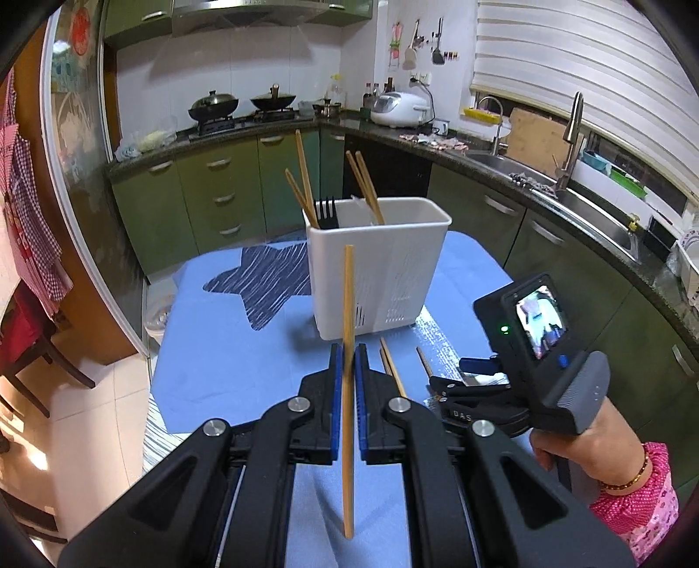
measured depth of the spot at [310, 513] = 17.5 centimeters
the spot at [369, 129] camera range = 120.0 centimeters
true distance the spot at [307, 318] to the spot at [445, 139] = 109.5 centimeters
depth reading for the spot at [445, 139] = 102.6 centimeters
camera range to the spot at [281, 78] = 151.3 centimeters
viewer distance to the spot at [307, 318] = 35.7 centimeters
